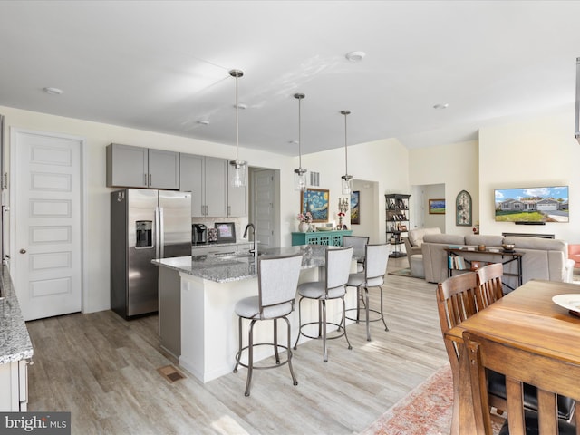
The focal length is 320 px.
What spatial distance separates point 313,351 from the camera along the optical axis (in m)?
3.14

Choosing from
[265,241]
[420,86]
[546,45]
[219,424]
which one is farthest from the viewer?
[265,241]

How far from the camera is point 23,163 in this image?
12.9 feet

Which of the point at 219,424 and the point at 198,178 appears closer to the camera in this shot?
the point at 219,424

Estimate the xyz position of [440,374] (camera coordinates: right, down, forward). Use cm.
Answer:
(123, 128, 263)

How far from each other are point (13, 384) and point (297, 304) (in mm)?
2534

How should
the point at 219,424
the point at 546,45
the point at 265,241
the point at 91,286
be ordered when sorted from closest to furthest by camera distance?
the point at 219,424, the point at 546,45, the point at 91,286, the point at 265,241

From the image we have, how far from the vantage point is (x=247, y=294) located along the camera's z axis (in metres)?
2.91

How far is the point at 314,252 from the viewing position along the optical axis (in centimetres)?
385

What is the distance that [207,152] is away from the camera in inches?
220

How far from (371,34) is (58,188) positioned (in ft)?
13.6

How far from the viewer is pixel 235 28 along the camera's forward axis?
225cm

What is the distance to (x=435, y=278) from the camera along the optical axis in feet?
19.6

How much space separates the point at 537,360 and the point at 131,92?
150 inches

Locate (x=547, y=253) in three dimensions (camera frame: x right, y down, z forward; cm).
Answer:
(381, 53, 479)

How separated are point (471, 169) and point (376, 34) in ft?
27.8

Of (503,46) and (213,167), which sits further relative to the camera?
(213,167)

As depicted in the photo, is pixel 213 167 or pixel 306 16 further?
pixel 213 167

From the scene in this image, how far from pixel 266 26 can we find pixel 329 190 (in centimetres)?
596

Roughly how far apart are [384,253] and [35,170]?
4.33m

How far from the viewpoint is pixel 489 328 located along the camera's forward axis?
138cm

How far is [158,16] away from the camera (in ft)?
6.93

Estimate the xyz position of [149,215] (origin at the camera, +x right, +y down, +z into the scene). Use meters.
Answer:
(-1.86, -0.03, 4.30)
